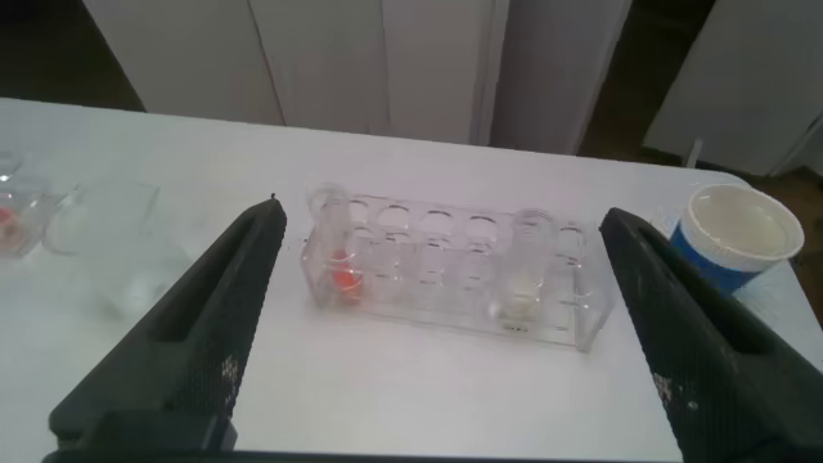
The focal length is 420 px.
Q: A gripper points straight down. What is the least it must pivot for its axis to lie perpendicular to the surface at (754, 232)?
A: 24 deg
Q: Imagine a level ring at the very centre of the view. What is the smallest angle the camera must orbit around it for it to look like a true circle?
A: 39 deg
